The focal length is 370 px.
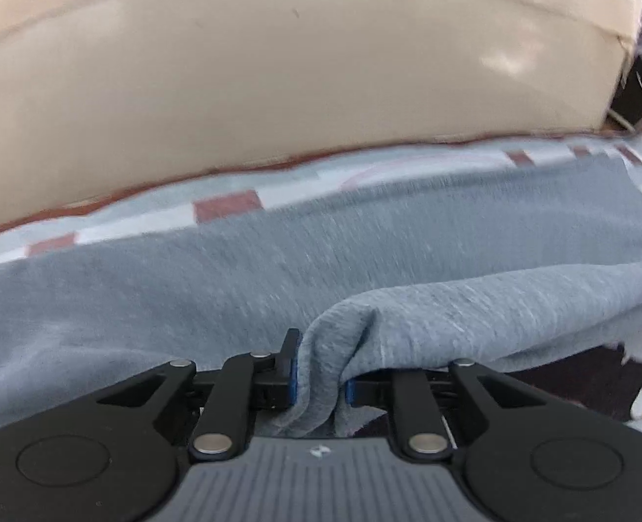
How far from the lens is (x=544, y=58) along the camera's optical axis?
1.580ft

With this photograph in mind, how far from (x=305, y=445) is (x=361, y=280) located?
267 millimetres

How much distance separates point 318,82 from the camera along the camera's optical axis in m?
0.405

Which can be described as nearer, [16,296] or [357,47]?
[16,296]

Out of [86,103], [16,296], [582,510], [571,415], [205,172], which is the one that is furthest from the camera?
[205,172]

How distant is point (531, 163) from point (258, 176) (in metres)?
0.413

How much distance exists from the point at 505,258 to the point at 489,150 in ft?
0.785

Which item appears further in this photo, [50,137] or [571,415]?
[50,137]

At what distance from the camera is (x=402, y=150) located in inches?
19.37

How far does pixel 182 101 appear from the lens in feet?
1.179

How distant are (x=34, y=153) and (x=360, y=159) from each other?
0.418 m

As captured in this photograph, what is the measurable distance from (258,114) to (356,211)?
6.68 inches

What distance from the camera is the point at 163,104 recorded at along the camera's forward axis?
1.156 feet

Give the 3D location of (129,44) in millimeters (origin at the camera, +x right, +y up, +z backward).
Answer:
(-195, 224, -286)

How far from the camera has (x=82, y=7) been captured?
0.231 metres

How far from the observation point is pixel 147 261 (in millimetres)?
294

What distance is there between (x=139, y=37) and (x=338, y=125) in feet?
0.905

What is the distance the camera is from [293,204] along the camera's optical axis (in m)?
0.379

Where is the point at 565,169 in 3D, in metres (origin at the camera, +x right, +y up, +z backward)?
(0.405, 0.155, -0.492)

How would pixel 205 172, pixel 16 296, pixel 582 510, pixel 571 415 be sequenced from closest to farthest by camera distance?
pixel 582 510, pixel 571 415, pixel 16 296, pixel 205 172

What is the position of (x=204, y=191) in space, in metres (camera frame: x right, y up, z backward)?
(-0.138, 0.082, -0.410)

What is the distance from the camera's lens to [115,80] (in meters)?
0.308

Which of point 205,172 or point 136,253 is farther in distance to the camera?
point 205,172
